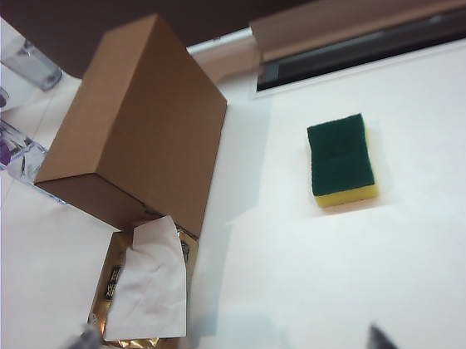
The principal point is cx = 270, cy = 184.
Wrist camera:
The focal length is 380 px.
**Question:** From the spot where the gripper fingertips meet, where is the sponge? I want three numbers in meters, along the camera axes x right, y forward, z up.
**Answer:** 0.090, 0.328, 0.049

